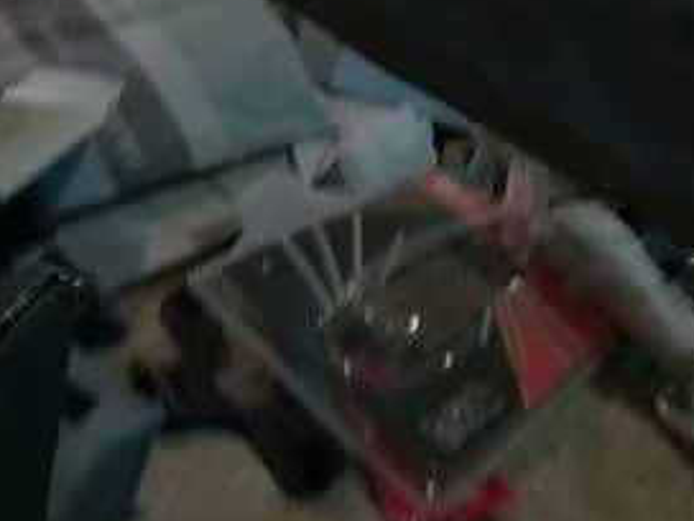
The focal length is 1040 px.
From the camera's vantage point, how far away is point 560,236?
1.358 ft

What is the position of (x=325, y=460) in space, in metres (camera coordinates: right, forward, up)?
(-0.007, 0.329, -0.061)

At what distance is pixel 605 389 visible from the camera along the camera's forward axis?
0.400 meters

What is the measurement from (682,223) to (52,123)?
22.5cm

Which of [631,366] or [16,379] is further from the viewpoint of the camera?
[631,366]

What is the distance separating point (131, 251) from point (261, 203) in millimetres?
54

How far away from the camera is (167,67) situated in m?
0.463

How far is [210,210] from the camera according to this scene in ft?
1.420

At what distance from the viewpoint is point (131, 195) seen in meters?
0.430

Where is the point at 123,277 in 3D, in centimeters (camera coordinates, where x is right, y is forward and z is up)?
(-8.4, 39.3, -0.6)

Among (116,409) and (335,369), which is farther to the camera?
(335,369)

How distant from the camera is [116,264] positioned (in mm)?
399

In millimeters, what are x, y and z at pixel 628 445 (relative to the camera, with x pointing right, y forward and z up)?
(98, 373, -63)

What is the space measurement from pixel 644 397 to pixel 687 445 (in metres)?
0.027

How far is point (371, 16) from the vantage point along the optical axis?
225 mm

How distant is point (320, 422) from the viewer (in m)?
0.334

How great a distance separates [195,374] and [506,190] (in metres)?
0.168

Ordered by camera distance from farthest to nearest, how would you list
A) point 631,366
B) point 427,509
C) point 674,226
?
point 631,366 → point 427,509 → point 674,226

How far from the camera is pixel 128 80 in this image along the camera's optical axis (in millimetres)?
452

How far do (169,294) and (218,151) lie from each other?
87 millimetres

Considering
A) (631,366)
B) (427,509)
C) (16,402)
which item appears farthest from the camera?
(631,366)

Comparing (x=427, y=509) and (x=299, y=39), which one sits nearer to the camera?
(x=427, y=509)

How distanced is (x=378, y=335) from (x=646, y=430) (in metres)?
0.104
